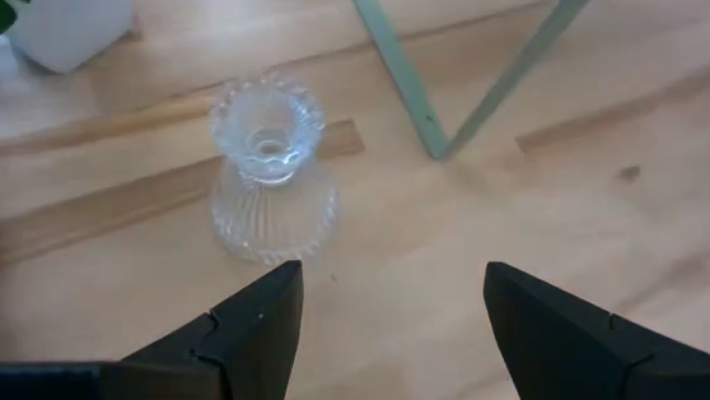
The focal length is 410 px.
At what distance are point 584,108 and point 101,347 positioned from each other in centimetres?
25.5

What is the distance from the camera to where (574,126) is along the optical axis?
0.727 feet

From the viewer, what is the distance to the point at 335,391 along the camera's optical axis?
0.507 ft

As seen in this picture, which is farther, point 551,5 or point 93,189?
point 551,5

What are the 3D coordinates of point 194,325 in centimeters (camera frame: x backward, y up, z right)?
(-7.0, -2.1, -2.7)

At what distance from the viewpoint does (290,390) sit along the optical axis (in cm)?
15.2

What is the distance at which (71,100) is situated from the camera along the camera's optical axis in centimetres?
17.9

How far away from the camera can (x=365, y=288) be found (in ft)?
0.561

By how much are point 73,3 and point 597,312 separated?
0.230 m

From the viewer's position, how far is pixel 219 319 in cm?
7.2

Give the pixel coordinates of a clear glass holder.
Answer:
(271, 171)

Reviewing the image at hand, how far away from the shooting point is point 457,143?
0.202m

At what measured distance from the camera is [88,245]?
15.9cm

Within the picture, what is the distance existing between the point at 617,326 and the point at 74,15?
9.10 inches

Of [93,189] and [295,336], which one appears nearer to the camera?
[295,336]

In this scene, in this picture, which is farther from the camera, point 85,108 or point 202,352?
point 85,108

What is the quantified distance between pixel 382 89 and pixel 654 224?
15.5 centimetres

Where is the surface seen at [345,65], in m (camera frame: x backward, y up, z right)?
(-0.210, 0.068, -0.005)
